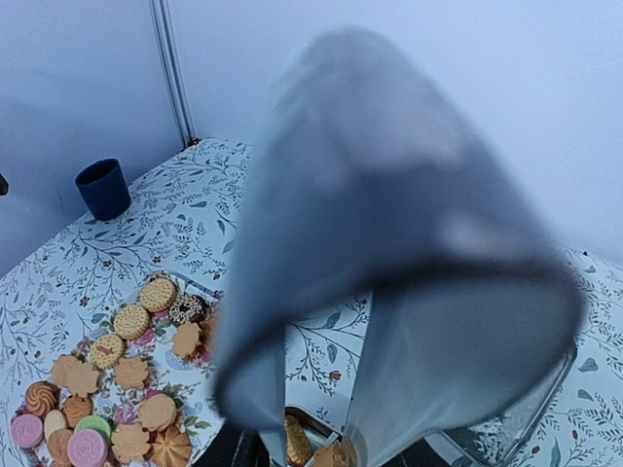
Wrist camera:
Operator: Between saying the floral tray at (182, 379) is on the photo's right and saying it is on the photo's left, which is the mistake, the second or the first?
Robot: the first
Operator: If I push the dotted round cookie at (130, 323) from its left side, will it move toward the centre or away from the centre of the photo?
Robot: toward the centre
